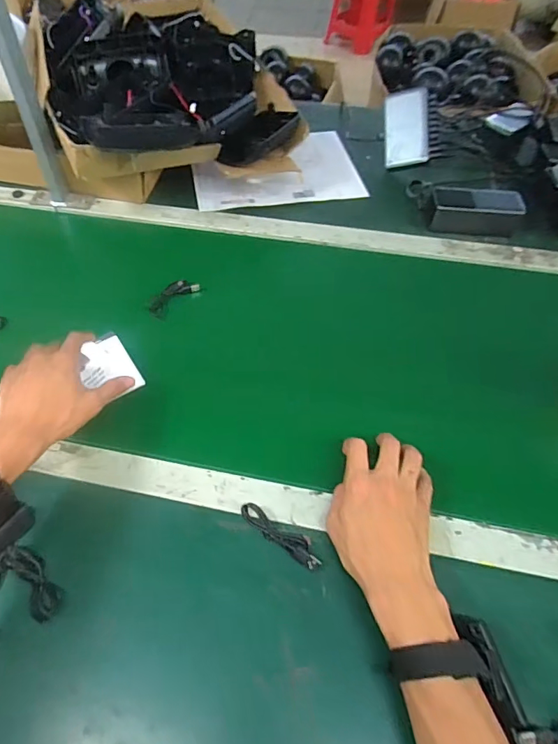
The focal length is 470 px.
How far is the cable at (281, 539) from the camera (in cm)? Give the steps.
Edge pixels: (242, 505), (322, 564)
Physical span ≈ 9.9 cm
Span in pixels = √((322 - 242)² + (564 - 505)²) = 99 px
Distance from the camera = focal length × physical span / span in pixels = 470 × 9.9 / 99 = 47.0 cm
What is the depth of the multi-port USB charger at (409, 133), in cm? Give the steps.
Edge pixels: (405, 91), (407, 167)
Physical span ≈ 13.4 cm
Span in pixels = √((407 - 405)² + (167 - 91)²) = 76 px
Distance from the camera = focal length × physical span / span in pixels = 470 × 13.4 / 76 = 82.9 cm
